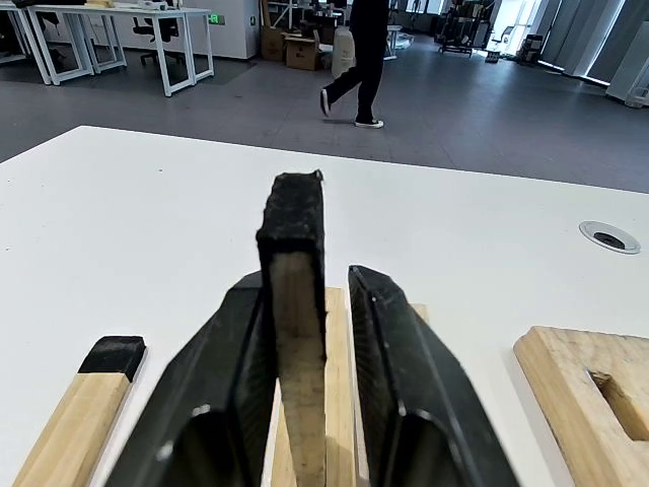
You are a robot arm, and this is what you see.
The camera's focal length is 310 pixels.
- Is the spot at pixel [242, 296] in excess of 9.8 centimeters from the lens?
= no
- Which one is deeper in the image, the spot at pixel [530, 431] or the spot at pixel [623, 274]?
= spot at pixel [623, 274]
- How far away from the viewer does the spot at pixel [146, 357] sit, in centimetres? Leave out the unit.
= 19.2
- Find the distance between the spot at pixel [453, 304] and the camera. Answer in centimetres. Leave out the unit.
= 25.0
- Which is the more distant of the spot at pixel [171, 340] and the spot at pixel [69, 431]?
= spot at pixel [171, 340]
